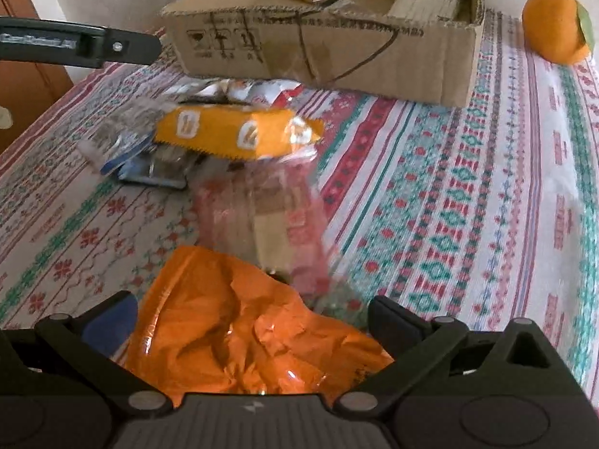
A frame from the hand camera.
Can you tell how far the orange pack is from the camera? I need it in inches. Return JSON.
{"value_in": 7}
Can you tell how far the crinkly orange bag is from the camera? I need it in inches. Return JSON.
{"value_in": 5}
How far does the orange pack extend at its longest? I need it in inches. Return JSON.
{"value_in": 4}
